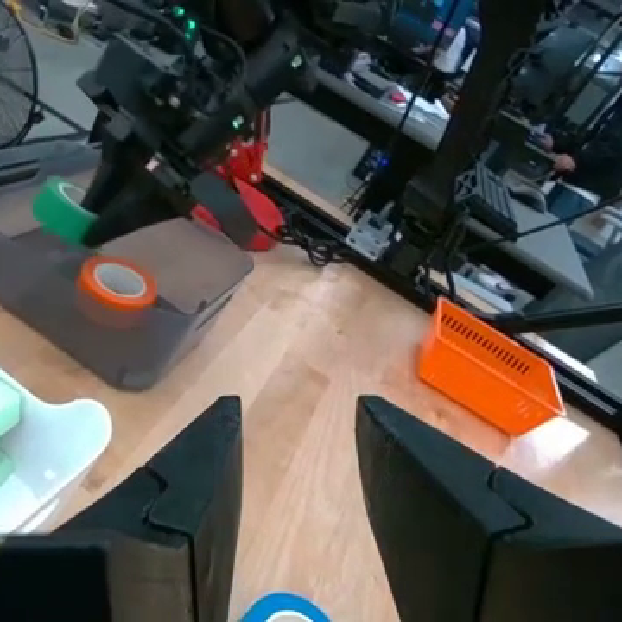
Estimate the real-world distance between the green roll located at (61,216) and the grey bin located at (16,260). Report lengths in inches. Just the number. 1.8
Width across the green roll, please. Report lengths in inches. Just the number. 1.6
